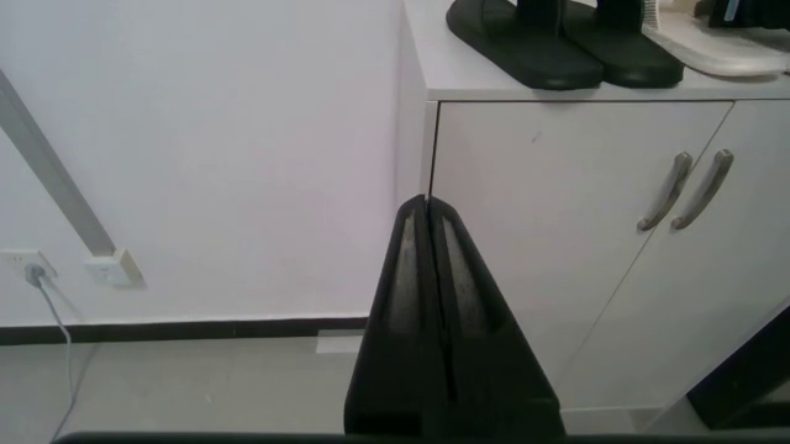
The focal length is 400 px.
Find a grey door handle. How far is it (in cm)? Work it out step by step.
Location: (651, 221)
Edge pixels: (647, 229), (689, 154)
Apparent size = √((689 - 647)² + (229 - 154)²) = 86 px
Real size ≈ 7.4 cm
Distance = focal length × real size / apparent size = 400 × 7.4 / 86 = 34.4 cm
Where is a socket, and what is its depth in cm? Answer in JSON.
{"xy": [20, 260], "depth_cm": 66.8}
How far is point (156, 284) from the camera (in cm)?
72.6
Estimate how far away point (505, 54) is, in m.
0.279
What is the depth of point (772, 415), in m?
0.686
